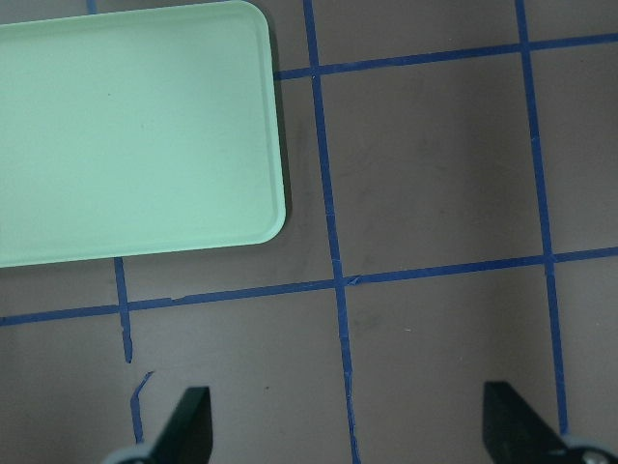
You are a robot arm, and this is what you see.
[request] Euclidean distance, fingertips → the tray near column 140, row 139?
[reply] Approximately 42.9 centimetres.
